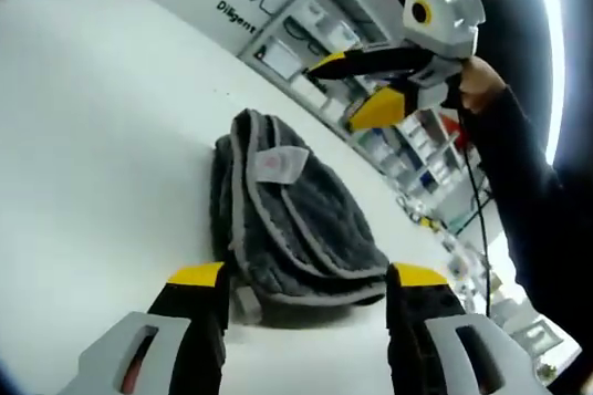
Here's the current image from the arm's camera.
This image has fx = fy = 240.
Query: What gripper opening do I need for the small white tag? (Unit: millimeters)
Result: 28 millimeters
